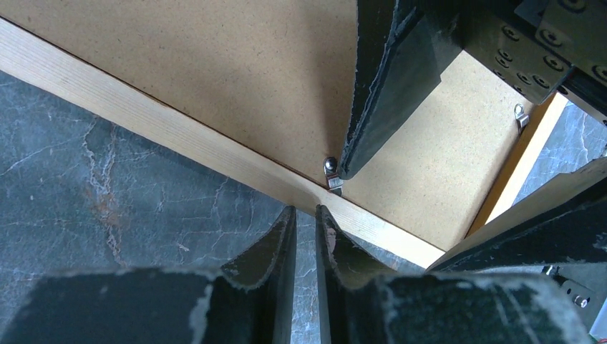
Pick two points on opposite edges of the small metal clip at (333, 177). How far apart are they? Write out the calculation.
Actual span ≈ 2.1 cm
Edge pixels: (328, 157), (338, 195)
Span in pixels = √((338 − 328)² + (195 − 157)²) = 39 px
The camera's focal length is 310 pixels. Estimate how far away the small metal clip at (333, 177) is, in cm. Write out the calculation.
Depth = focal length × actual span ÷ span in pixels = 310 × 2.1 ÷ 39 = 16.7 cm
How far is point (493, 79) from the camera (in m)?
0.190
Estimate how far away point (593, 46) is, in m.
0.070
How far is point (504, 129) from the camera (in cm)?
20.3
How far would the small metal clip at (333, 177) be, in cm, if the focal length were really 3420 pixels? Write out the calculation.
Depth = focal length × actual span ÷ span in pixels = 3420 × 2.1 ÷ 39 = 184.2 cm
